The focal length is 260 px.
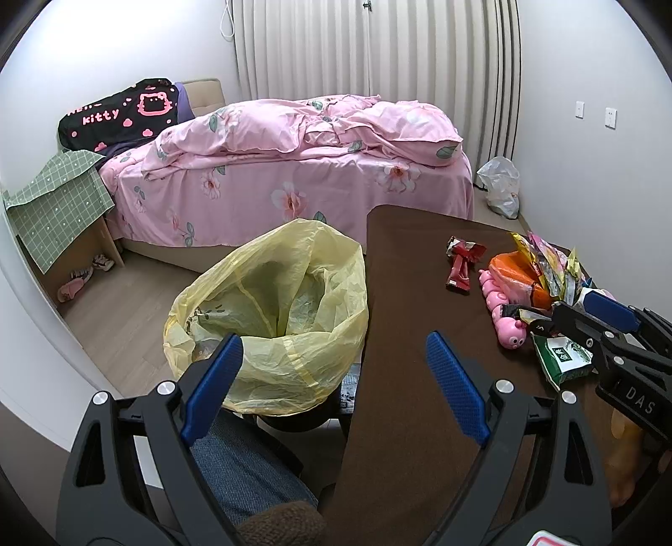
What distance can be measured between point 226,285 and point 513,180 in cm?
203.8

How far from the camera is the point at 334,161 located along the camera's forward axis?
24.02 inches

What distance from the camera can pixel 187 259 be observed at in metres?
1.075

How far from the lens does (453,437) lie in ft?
0.586

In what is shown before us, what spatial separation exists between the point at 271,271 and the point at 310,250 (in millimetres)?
75

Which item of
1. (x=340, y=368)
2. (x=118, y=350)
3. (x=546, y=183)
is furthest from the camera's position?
(x=546, y=183)

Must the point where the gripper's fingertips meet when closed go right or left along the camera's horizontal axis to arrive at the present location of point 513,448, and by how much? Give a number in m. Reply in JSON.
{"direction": "right", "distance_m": 0.047}

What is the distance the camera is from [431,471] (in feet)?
0.510

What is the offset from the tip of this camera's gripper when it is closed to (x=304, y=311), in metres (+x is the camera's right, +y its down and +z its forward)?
(-0.043, 0.030, 0.259)

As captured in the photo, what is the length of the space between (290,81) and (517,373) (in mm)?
2739

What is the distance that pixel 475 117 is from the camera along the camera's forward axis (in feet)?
5.600

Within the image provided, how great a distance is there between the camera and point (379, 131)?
1.862ft

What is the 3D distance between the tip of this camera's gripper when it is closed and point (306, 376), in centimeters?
12.7

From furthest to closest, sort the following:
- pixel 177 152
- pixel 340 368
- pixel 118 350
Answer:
pixel 118 350 → pixel 177 152 → pixel 340 368

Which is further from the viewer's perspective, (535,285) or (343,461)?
(535,285)

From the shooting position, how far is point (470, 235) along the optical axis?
45.6cm

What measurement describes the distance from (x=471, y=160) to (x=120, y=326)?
281.9 cm

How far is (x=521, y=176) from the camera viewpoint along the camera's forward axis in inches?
60.96

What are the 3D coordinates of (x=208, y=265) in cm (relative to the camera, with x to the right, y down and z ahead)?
(-54.7, -1.2, 104.4)

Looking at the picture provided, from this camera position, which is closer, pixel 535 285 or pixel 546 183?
pixel 535 285

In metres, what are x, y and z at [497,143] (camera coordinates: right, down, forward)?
(1.465, -1.108, 1.747)

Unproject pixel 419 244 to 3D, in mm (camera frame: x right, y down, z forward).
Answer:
(146, -41, 418)

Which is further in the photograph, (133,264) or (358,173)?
(133,264)

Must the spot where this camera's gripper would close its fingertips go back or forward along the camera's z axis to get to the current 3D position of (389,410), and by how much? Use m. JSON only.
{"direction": "forward", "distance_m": 0.077}

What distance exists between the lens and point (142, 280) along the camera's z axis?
1156 millimetres

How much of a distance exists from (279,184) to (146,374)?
0.868 metres

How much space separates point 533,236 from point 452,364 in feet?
1.095
